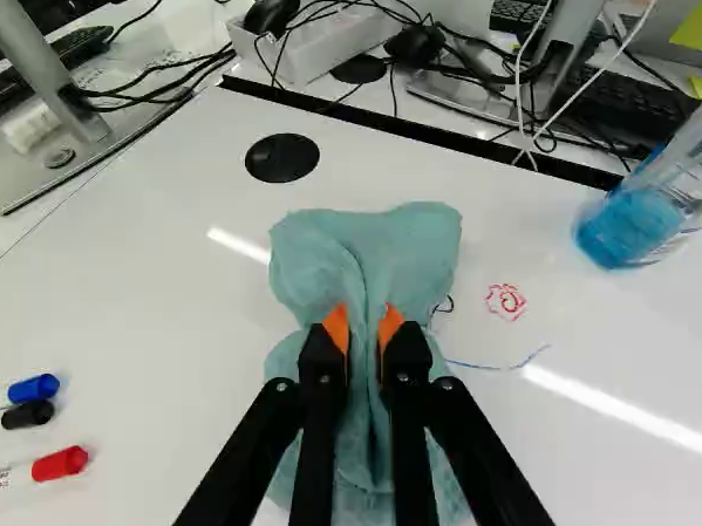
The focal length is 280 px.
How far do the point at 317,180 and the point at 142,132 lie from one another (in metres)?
0.338

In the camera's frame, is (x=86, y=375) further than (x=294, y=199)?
No

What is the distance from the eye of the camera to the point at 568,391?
0.669ft

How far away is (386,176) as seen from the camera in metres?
0.325

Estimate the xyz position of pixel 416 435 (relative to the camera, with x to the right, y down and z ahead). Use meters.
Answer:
(0.024, 0.063, 0.100)

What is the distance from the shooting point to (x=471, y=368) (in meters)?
0.215

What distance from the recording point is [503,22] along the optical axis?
490 millimetres

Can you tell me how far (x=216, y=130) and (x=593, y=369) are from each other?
48.3cm

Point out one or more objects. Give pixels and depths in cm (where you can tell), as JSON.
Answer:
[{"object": "red scribble", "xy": [508, 301], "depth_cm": 24.2}, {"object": "towel", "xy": [368, 244]}]

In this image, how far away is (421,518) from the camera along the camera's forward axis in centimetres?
7.7

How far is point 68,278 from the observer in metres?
0.267

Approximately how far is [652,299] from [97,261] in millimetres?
523

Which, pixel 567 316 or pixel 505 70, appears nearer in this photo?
pixel 567 316

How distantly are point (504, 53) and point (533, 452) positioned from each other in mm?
538

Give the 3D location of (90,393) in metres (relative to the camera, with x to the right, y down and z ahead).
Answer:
(-0.199, 0.100, 0.214)

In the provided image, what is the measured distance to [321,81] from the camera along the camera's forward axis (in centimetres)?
42.3

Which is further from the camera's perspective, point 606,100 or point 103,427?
point 606,100

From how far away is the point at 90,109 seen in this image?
40.8cm
